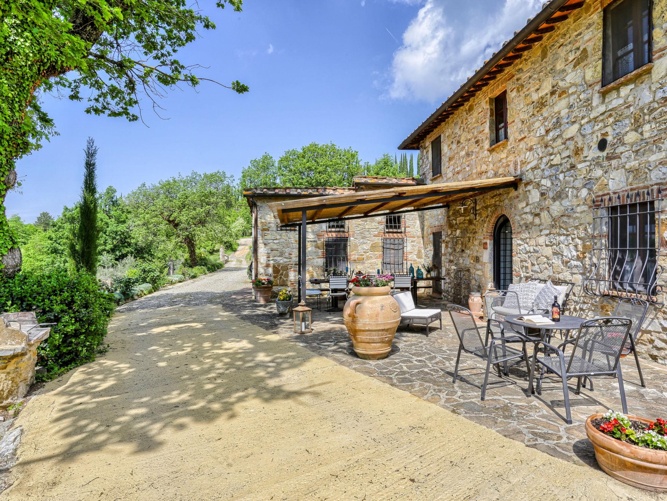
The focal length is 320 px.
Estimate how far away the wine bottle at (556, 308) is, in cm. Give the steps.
Edges: (555, 295), (556, 321)
True size ≈ 28.7 cm
Size in pixels = √((556 - 555)² + (321 - 295)²) = 26 px
Depth = focal length · true size / size in pixels = 320 · 28.7 / 26 = 353.2 cm
